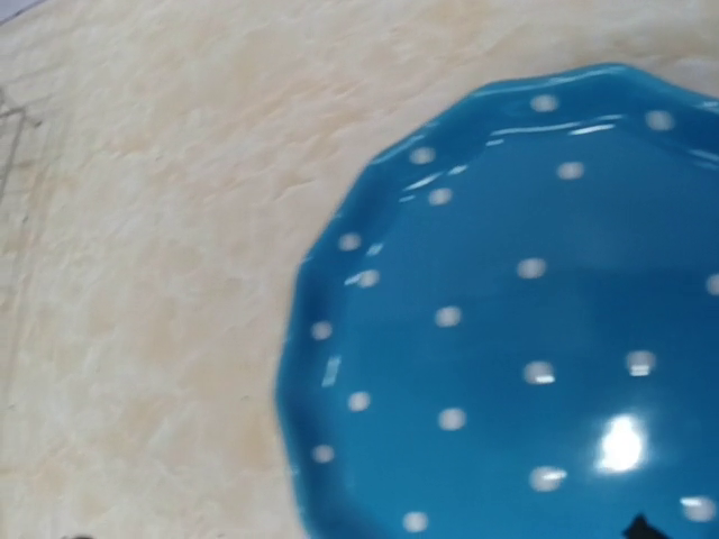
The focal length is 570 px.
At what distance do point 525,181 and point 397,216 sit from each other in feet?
0.17

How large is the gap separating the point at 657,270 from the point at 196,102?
0.31 metres

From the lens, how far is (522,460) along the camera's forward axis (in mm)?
169

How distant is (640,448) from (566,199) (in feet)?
0.28

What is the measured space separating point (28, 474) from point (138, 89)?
0.952 ft

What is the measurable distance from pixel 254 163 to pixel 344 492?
0.20m

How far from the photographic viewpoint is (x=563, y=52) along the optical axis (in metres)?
0.27

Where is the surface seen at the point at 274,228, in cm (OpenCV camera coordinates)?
(-4.4, -2.3, 31.5)

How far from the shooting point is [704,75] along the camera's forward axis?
235 millimetres

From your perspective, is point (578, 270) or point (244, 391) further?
point (244, 391)

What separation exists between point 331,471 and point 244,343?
0.395ft

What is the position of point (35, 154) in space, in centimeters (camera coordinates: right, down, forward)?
(-27.1, -9.9, 44.5)

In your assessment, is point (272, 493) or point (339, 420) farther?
point (272, 493)

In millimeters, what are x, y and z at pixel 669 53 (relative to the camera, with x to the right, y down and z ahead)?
(151, -104, 245)

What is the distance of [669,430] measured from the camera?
0.483ft

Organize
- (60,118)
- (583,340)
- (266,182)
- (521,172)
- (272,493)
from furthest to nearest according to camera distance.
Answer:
1. (60,118)
2. (266,182)
3. (272,493)
4. (521,172)
5. (583,340)

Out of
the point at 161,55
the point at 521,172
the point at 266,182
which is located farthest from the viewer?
the point at 161,55

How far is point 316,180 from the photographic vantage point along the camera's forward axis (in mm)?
312

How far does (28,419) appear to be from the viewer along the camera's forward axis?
0.37 metres

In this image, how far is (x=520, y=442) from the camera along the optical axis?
0.560ft

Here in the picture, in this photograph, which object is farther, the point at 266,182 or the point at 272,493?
the point at 266,182

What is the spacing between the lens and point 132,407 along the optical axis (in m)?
0.33

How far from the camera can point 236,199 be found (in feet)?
1.09
